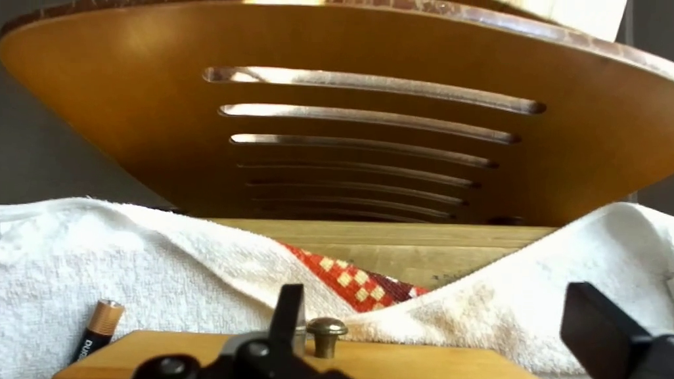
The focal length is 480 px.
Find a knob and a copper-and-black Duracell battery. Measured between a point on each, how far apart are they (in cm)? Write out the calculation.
Knob: at (327, 327), depth: about 23.2 cm
Copper-and-black Duracell battery: at (108, 311), depth: about 26.0 cm
Difference across the image: about 11.9 cm
Depth difference = 26.0 - 23.2 = 2.8 cm
Total distance = sqrt(difference across the image^2 + depth difference^2) = sqrt(11.9^2 + 2.8^2) = 12.2 cm
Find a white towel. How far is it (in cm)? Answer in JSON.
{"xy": [23, 261], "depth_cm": 26.1}
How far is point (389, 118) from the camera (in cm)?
35.4
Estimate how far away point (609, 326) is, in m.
0.132
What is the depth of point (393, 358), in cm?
24.5
